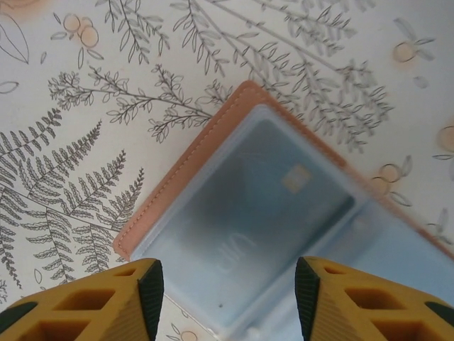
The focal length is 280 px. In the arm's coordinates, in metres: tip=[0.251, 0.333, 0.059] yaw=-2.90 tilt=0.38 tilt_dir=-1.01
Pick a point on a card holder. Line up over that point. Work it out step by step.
Card holder: at (257, 195)
Going straight down, the gripper lands at: (238, 237)
Offset right in the picture: about 0.009 m
Offset up in the picture: about 0.019 m
Picture right, in the arm's axes = (cos(yaw), sin(yaw)) = (cos(-2.90), sin(-2.90)) = (-0.971, -0.239)
Picture up, in the arm's axes = (-sin(yaw), cos(yaw)) = (0.239, -0.971)
Move = offset right * picture right + offset up * picture up = 0.009 * (-0.971, -0.239) + 0.019 * (0.239, -0.971) = (-0.004, -0.021) m
Target = tip + move = (0.251, 0.333) + (-0.004, -0.021) = (0.247, 0.312) m
Length of the move = sqrt((-0.004)^2 + (-0.021)^2) = 0.021 m
Lined up before moving (within 0.02 m)? 0.021 >= 0.02, so no
